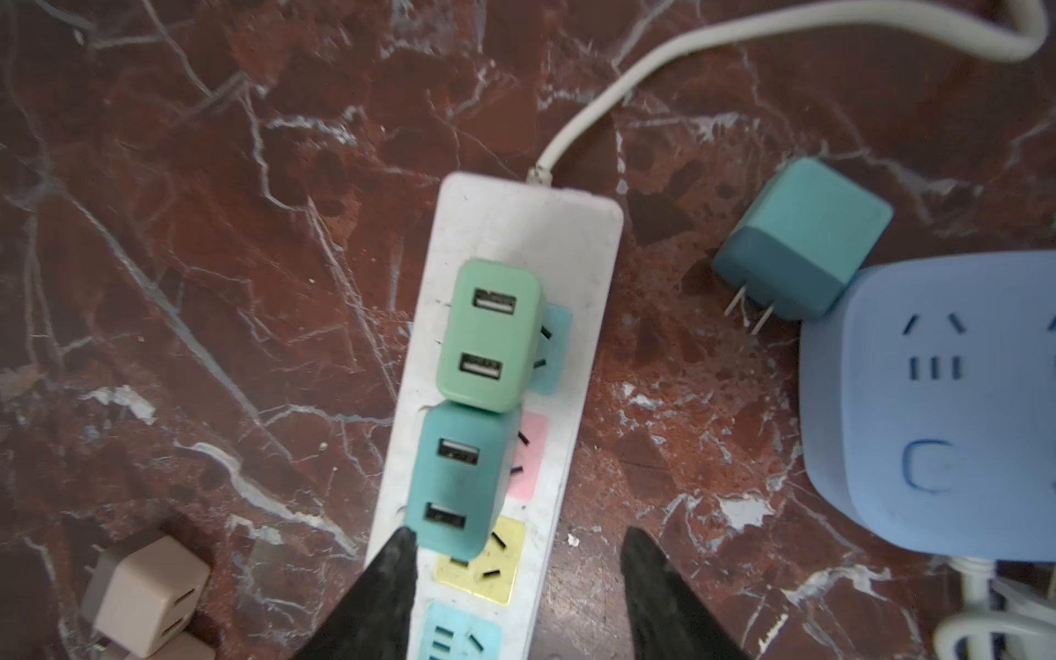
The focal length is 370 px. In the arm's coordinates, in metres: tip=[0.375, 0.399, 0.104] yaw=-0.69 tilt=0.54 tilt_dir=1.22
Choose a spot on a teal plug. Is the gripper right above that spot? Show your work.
Teal plug: at (460, 482)
Where the gripper would land: (537, 469)
Error right in the image ~ -0.017 m
Error up in the image ~ 0.009 m (measured in the arm's xy plane; from this camera angle, the point appears below the landing spot)
Image right, in the arm's axes = (cos(yaw), sin(yaw)) = (cos(-0.69), sin(-0.69)) = (0.771, -0.637)
Image up, in the arm's axes = (-sin(yaw), cos(yaw)) = (0.637, 0.771)
Move = error right * image right + error up * image up = -0.017 * (0.771, -0.637) + 0.009 * (0.637, 0.771) = (-0.007, 0.018) m
Target = tip + move = (0.375, 0.399) + (-0.007, 0.018) = (0.368, 0.417) m
Distance to move = sqrt((-0.007)**2 + 0.018**2) = 0.019 m
Lined up (within 0.02 m)? 0.019 < 0.02, so yes
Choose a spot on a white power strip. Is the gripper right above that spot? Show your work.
White power strip: at (551, 232)
Where the gripper would land: (537, 469)
Error right in the image ~ 0.006 m
Error up in the image ~ 0.090 m
Image right, in the arm's axes = (cos(yaw), sin(yaw)) = (cos(-0.69), sin(-0.69)) = (0.771, -0.637)
Image up, in the arm's axes = (-sin(yaw), cos(yaw)) = (0.637, 0.771)
Move = error right * image right + error up * image up = 0.006 * (0.771, -0.637) + 0.090 * (0.637, 0.771) = (0.062, 0.066) m
Target = tip + move = (0.375, 0.399) + (0.062, 0.066) = (0.437, 0.465) m
Distance to move = sqrt(0.062**2 + 0.066**2) = 0.091 m
Lined up (within 0.02 m)? 0.091 >= 0.02, so no
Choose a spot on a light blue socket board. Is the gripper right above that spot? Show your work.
Light blue socket board: at (445, 620)
Where the gripper would land: (537, 469)
Error right in the image ~ -0.040 m
Error up in the image ~ -0.062 m
Image right, in the arm's axes = (cos(yaw), sin(yaw)) = (cos(-0.69), sin(-0.69)) = (0.771, -0.637)
Image up, in the arm's axes = (-sin(yaw), cos(yaw)) = (0.637, 0.771)
Move = error right * image right + error up * image up = -0.040 * (0.771, -0.637) + (-0.062) * (0.637, 0.771) = (-0.070, -0.022) m
Target = tip + move = (0.375, 0.399) + (-0.070, -0.022) = (0.305, 0.377) m
Distance to move = sqrt((-0.070)**2 + (-0.022)**2) = 0.073 m
Lined up (within 0.02 m)? 0.073 >= 0.02, so no
